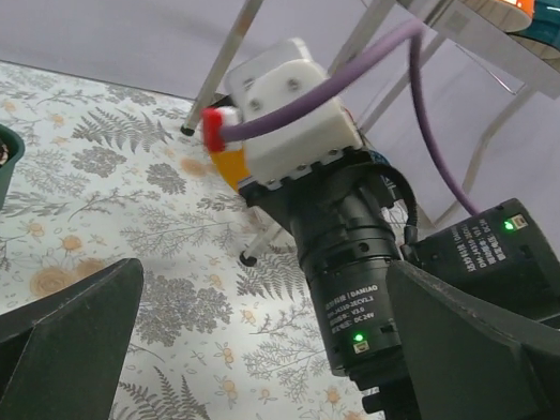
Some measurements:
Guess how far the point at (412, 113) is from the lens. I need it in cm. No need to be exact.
Its depth is about 96 cm.
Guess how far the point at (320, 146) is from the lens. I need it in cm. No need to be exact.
Its depth is about 22 cm.
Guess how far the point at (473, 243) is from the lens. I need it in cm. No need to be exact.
Its depth is about 20 cm.
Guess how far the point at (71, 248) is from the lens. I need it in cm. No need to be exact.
Its depth is about 43 cm.
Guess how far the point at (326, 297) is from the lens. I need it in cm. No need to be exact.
Its depth is about 22 cm.
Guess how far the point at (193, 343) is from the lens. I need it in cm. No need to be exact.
Its depth is about 43 cm.
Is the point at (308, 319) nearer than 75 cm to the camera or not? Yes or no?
Yes
